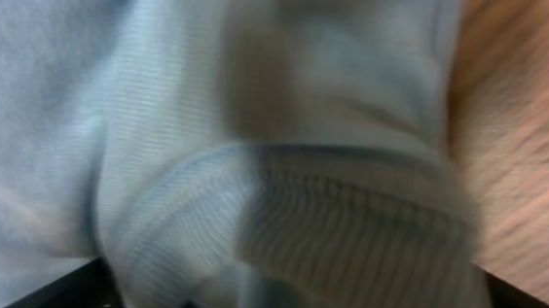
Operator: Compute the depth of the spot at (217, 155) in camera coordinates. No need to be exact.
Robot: ~0.08 m
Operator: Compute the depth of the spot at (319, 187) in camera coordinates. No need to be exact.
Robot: ~0.07 m
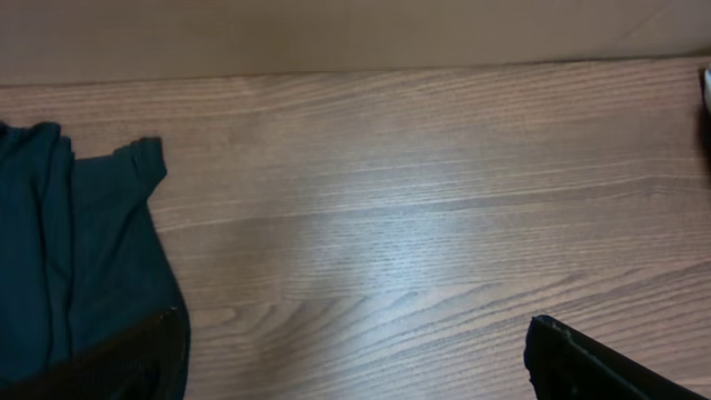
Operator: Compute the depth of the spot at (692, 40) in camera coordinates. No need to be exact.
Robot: ~0.43 m
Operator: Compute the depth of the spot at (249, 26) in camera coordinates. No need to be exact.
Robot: ~0.32 m
